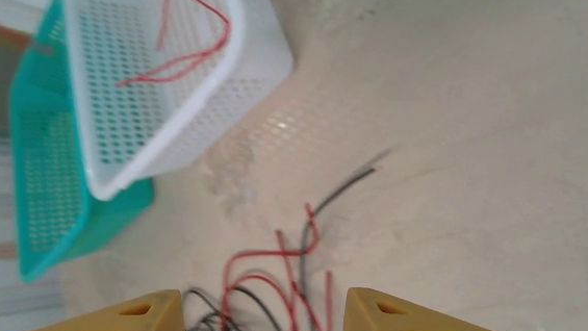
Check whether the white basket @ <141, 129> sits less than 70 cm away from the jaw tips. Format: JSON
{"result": true}
